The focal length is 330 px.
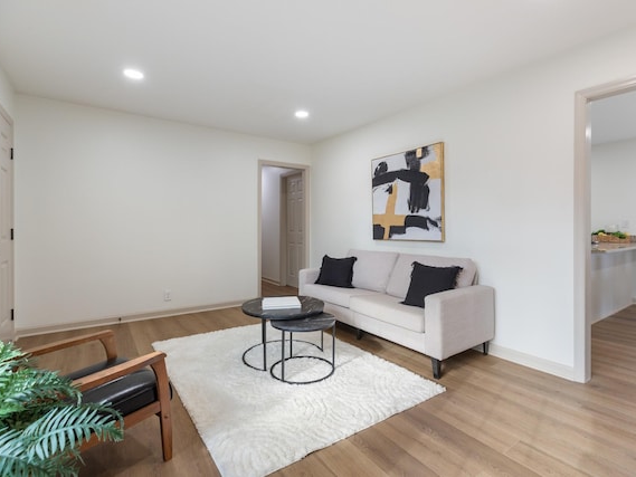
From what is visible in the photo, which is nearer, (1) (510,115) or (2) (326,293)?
(1) (510,115)

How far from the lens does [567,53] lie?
254cm

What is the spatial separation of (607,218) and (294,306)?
556cm

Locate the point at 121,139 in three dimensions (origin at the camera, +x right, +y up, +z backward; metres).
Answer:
(-2.38, 1.21, -4.07)

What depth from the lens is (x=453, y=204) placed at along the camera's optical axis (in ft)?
11.0

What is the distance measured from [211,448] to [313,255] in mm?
3922

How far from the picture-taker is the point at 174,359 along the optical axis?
2913mm

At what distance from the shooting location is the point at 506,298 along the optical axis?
115 inches

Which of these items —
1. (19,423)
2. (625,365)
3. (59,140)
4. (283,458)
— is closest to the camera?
(19,423)

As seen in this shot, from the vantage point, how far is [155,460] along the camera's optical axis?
66.3 inches

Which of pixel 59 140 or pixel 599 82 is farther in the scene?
pixel 59 140

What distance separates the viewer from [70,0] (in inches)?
82.2

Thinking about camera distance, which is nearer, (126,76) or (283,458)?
(283,458)

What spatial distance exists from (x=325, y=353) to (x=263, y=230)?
467 cm

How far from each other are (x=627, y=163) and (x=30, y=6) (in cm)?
722

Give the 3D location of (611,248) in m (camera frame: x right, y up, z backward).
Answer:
(3.37, -0.12, -3.76)

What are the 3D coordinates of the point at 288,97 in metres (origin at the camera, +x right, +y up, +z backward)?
(-0.31, 1.51, -3.56)

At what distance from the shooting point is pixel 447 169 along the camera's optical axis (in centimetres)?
341

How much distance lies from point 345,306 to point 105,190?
10.3 feet

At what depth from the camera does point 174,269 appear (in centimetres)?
443

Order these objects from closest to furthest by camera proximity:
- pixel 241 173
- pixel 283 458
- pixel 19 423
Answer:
1. pixel 19 423
2. pixel 283 458
3. pixel 241 173

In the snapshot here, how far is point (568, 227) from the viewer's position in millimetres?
2528

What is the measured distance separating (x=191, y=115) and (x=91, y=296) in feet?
8.09
